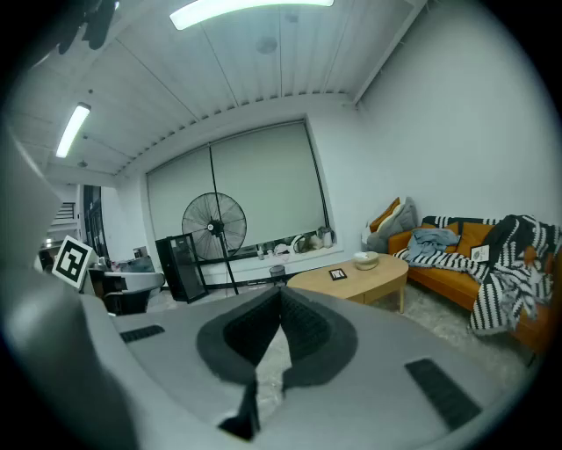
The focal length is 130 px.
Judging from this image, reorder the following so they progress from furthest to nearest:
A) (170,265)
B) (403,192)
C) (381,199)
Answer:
(381,199), (170,265), (403,192)

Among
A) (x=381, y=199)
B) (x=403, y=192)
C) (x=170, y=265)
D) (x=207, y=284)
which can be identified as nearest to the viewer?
(x=403, y=192)

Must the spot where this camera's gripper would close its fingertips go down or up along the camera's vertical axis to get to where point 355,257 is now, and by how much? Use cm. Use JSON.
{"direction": "down", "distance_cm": 24.0}

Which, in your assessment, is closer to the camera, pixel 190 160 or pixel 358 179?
pixel 358 179

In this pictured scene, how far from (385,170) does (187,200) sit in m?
3.35

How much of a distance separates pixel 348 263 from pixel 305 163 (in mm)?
1649

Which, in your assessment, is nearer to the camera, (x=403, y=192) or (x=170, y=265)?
(x=403, y=192)

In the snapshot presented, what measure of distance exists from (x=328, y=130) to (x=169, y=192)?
9.977 ft

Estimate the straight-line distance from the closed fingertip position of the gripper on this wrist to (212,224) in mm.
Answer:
1440

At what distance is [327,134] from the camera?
177.0 centimetres

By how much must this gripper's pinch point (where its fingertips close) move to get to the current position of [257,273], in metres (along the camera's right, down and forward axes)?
(-0.348, 0.728, 1.850)

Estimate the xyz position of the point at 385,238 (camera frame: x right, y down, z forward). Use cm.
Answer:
(118.0, 17.5, 127.4)

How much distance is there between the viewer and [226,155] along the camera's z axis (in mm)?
2016

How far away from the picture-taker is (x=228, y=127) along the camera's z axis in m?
1.77

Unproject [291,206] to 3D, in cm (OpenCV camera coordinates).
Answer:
(16.4, -25.7, 209.3)

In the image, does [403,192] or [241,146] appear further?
[241,146]

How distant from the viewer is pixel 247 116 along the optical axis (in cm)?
174.1

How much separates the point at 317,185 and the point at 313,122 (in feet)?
3.30

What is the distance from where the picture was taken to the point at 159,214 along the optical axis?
6.953 feet

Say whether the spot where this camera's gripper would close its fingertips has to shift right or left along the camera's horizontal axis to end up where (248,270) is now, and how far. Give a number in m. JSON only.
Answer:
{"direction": "left", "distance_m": 0.484}

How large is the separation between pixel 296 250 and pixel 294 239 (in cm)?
18.8

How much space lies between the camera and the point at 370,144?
175.1cm

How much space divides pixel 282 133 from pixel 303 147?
0.43 meters

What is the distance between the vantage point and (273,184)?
2.06m

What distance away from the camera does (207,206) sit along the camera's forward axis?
1388 mm

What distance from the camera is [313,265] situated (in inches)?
75.51

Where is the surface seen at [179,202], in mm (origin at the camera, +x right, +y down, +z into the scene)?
(-1863, -379, 2089)
